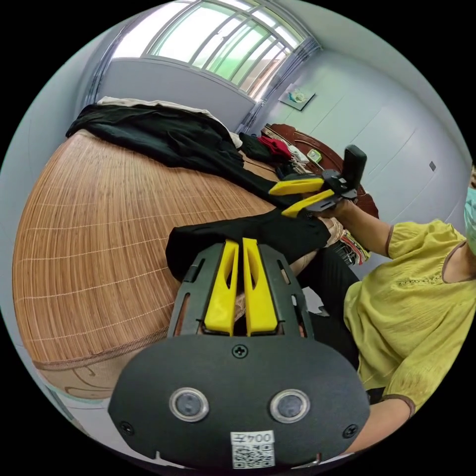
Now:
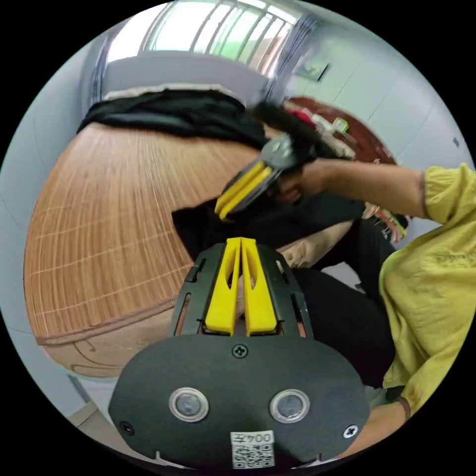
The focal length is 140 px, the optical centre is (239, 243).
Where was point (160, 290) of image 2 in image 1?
[154, 323]
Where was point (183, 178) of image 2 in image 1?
[167, 214]
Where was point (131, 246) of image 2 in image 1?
[124, 283]
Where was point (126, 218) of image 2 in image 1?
[116, 254]
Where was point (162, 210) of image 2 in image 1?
[149, 249]
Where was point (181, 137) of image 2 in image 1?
[166, 165]
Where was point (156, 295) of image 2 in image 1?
[151, 327]
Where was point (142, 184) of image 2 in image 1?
[129, 217]
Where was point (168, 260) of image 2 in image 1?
[158, 297]
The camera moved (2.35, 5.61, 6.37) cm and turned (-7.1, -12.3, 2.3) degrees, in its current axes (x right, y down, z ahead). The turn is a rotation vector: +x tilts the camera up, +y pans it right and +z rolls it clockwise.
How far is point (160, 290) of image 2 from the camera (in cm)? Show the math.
Match in image 1: (154, 323)
Lens distortion: too large to triangulate
Depth ~ 21.5 cm
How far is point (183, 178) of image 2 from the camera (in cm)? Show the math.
Match in image 1: (167, 214)
Lens distortion: too large to triangulate
Depth ~ 37.8 cm
